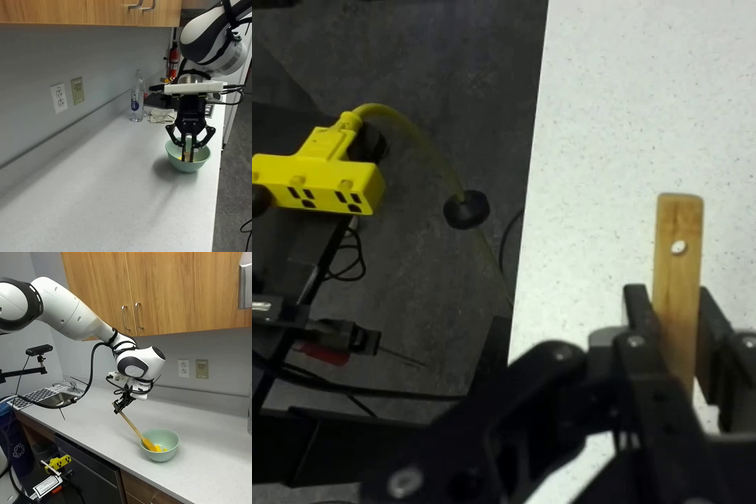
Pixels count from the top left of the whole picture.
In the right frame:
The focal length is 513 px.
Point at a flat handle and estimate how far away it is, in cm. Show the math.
Pixel: (677, 269)
Edge pixels: (652, 294), (700, 296)
Span in the image = sqrt((700 - 652)^2 + (296 - 294)^2) = 48 px
Physical span ≈ 1.3 cm
Distance from the camera = focal length * physical span / span in the image = 513 * 1.3 / 48 = 13.9 cm
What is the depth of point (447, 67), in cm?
161.0
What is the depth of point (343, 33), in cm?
173.3
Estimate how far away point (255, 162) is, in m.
0.40
